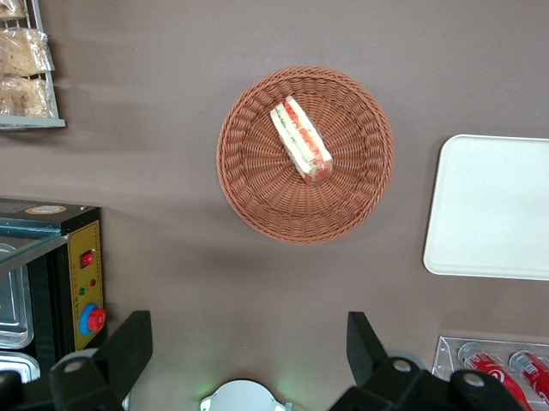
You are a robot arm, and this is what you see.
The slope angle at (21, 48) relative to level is 4 degrees.
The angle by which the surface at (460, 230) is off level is 0 degrees.
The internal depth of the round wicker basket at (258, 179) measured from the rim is 0.046 m.
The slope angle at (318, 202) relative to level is 2 degrees.
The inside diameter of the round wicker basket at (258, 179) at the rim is 0.275 m.
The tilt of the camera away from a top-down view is 13 degrees.
